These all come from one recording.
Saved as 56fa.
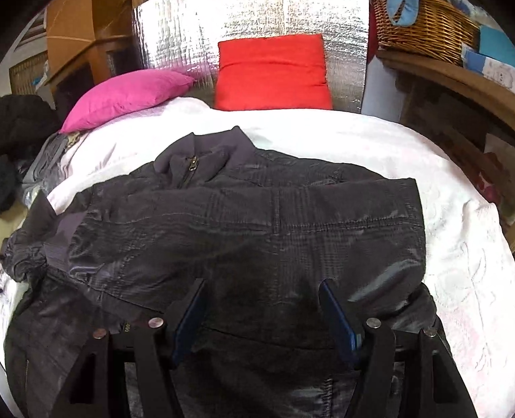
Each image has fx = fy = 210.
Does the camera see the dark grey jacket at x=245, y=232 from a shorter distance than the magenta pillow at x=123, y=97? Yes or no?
yes
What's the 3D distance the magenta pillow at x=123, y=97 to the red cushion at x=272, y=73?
about 46.0 cm
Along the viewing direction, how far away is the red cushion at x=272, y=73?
about 58.5 cm
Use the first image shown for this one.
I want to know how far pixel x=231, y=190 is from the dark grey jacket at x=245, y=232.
about 6.1 cm
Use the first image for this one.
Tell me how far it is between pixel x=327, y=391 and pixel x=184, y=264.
about 13.8 cm
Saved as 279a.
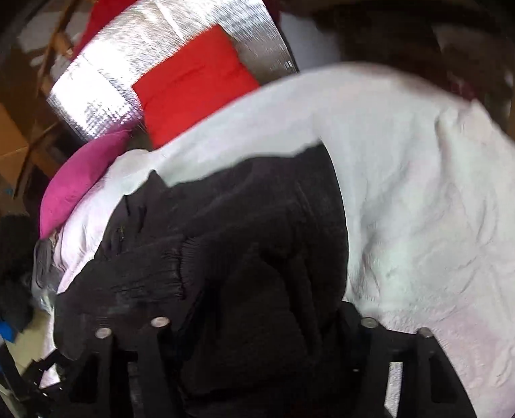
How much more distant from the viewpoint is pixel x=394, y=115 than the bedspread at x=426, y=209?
about 7.4 cm
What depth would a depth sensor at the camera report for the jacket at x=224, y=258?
about 12.6 cm
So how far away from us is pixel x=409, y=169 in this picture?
about 14.5 cm
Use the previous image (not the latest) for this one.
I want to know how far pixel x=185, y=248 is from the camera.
about 15.7 cm
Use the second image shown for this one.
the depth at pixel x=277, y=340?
about 8.7 cm
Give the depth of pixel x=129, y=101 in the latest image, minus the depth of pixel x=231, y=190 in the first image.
44.2 cm
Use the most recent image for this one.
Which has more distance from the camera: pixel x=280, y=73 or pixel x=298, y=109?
pixel x=280, y=73
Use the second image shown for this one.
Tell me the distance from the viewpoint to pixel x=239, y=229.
about 13.2 cm
